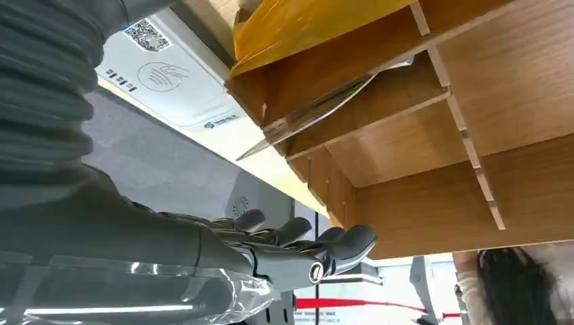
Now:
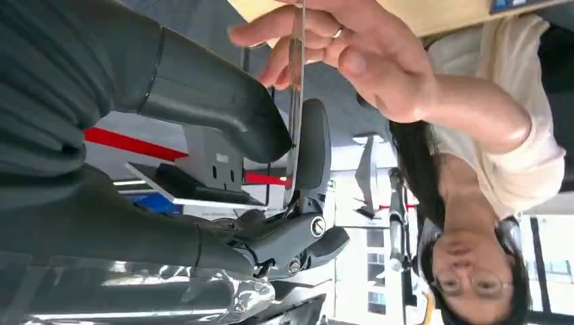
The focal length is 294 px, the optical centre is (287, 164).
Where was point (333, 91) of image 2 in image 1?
hidden
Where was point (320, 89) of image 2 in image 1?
hidden
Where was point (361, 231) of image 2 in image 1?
out of view
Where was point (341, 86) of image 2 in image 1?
hidden
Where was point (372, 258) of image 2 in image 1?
out of view
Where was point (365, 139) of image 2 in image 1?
hidden
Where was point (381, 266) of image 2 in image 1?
out of view
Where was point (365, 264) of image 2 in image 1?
out of view
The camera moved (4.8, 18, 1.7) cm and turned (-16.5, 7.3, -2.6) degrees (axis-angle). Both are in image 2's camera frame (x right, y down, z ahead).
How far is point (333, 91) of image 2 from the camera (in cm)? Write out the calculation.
In image 1: hidden, so can't triangulate
Estimated depth ≈ 242.9 cm
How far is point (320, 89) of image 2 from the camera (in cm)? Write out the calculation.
In image 1: hidden, so can't triangulate
Estimated depth ≈ 241.5 cm
